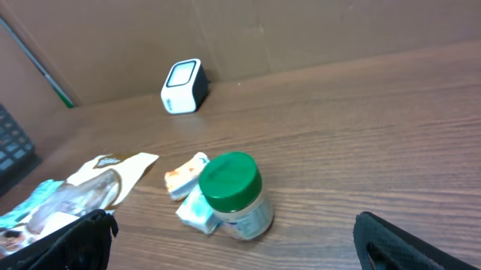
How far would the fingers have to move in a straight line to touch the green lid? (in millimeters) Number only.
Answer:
157
